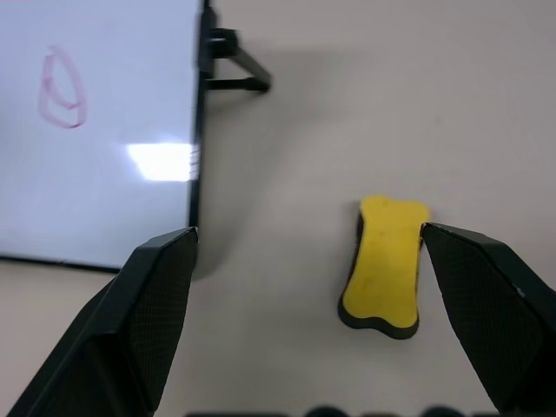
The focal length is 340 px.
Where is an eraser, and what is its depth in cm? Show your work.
Position in the image: (387, 264)
Opposite edges: (376, 329), (397, 200)
Size in the image = √((397 − 376)² + (329 − 200)²) = 131 px
Physical size ≈ 7.1 cm
Depth = focal length × physical size ÷ size in the image = 340 × 7.1 ÷ 131 = 18.4 cm
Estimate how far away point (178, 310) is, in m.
0.085
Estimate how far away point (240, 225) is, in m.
0.218
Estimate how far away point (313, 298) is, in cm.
20.0
